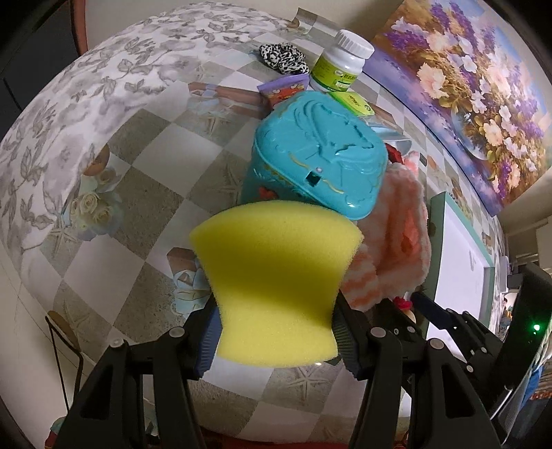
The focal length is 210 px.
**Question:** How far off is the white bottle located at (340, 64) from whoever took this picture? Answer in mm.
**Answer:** 189 mm

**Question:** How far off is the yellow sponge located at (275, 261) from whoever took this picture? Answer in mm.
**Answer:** 88 mm

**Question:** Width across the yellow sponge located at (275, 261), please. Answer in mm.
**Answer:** 63 mm

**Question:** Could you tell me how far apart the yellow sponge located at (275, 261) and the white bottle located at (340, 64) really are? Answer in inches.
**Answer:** 10.2 in

